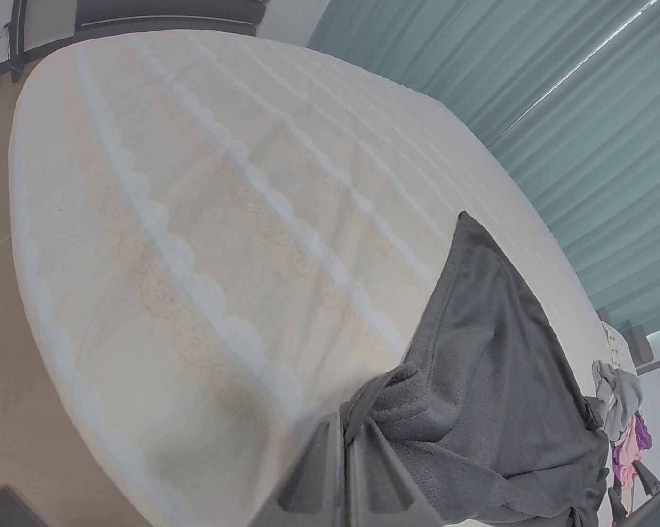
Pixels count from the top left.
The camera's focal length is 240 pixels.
(1) From where this photo was taken, how far away is point [543, 461] in centimeters?
Solution: About 14.3 centimeters.
(2) Point [201, 116] to point [323, 211], how far in centimeters?
Solution: About 13.5 centimeters.
(3) How far is point [201, 116] from where the picture was taken in centimeters?
Solution: About 18.0 centimeters.
(4) Work out how far point [531, 217] is from the camera's viewpoint. In centimeters, please.
Solution: About 73.1 centimeters.
